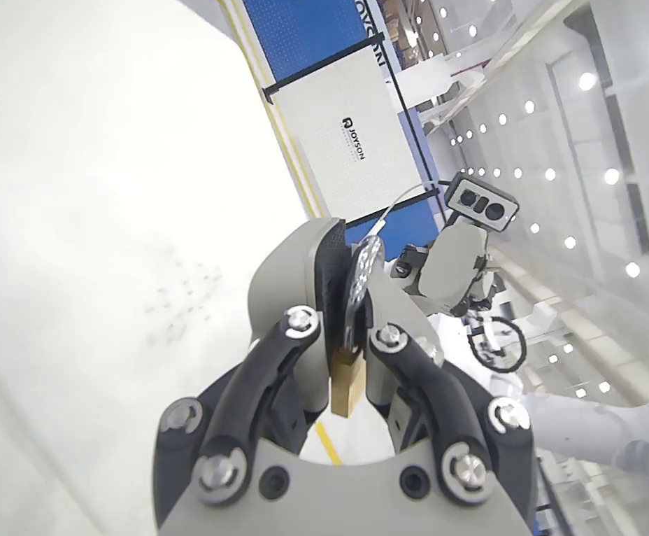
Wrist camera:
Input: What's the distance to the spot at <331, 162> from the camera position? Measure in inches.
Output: About 115.3 in
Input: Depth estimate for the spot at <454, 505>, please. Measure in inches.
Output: About 2.3 in
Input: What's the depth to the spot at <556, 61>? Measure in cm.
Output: About 430.8 cm
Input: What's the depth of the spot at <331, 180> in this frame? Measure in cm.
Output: About 297.3 cm
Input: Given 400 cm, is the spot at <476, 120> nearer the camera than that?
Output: No
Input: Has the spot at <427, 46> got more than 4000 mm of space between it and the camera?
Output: Yes
